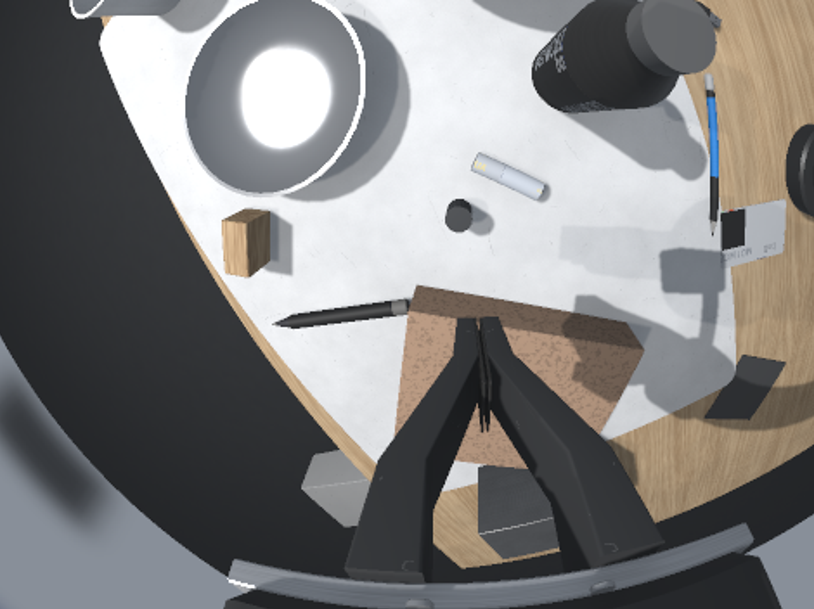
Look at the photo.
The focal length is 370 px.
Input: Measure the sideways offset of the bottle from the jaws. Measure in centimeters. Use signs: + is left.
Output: -5.1
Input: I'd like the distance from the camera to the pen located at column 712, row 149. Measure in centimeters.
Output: 21.1
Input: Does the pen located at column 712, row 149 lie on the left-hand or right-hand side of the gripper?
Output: right
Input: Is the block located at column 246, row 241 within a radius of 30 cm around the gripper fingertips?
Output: Yes
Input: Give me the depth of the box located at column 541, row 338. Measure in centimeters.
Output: 25.3
